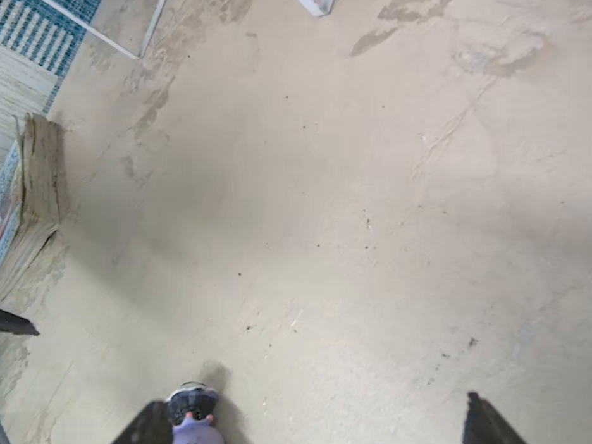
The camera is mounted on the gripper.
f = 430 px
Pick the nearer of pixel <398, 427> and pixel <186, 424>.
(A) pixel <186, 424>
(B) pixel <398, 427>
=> B
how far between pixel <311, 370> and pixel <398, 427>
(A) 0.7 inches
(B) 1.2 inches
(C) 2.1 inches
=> C
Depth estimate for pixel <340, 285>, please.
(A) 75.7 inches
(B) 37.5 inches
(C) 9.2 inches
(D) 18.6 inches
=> C
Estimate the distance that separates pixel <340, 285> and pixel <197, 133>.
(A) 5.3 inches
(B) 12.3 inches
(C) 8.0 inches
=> C
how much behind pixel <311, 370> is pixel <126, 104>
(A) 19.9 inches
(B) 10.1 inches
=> B
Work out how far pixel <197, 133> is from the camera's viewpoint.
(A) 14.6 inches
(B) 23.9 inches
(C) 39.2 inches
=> A
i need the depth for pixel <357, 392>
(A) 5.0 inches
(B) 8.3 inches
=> B
